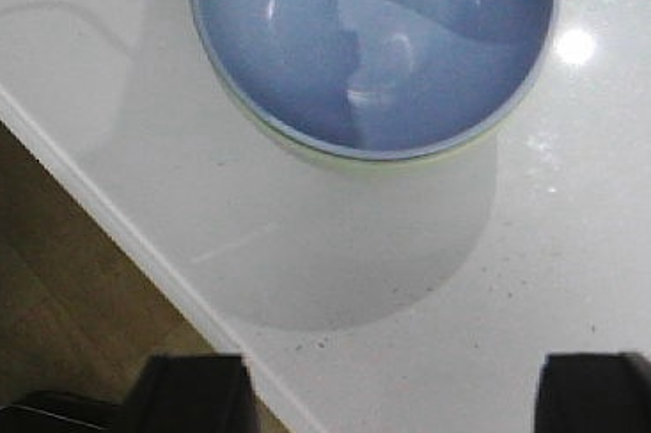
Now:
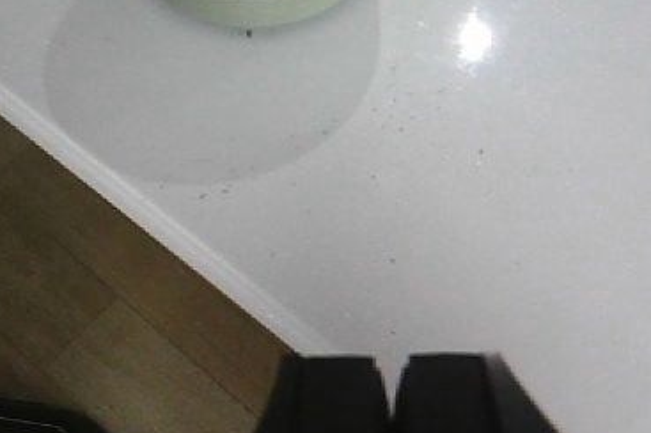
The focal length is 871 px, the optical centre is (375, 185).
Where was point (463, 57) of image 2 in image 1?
[583, 219]
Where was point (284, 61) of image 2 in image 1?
[395, 206]
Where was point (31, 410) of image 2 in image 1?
[105, 412]
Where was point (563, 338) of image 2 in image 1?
out of view
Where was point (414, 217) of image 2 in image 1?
[516, 395]
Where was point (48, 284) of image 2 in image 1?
[132, 287]
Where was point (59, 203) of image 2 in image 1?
hidden
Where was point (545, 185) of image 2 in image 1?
out of view
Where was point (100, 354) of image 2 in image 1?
hidden
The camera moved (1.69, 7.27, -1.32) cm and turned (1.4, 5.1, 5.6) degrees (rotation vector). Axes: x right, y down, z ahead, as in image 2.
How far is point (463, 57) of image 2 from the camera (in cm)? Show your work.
Match in image 1: (583, 219)
Lens distortion: small
Without the rotation = (583, 219) rotated by (-1.4, -5.1, -5.6) degrees = (506, 223)
Disparity in y = 223 − 57 = 166 px
Pixels from centre = 223 − 185 = 38 px
Depth = (focal length × move down − pixels from centre × move ahead) ÷ disparity = (871 × 7.27 − 38 × (-1.32)) ÷ 166 = (6332.17 − (-50.16)) ÷ 166 = 6382.33 ÷ 166 = 38.4 cm
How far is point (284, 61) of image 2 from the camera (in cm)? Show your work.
Match in image 1: (395, 206)
Lens distortion: small
Without the rotation = (395, 206) rotated by (-1.4, -5.1, -5.6) degrees = (320, 229)
Disparity in y = 229 − 61 = 168 px
Pixels from centre = 229 − 185 = 44 px
Depth = (focal length × move down − pixels from centre × move ahead) ÷ disparity = (871 × 7.27 − 44 × (-1.32)) ÷ 168 = (6332.17 − (-58.08)) ÷ 168 = 6390.25 ÷ 168 = 38.0 cm
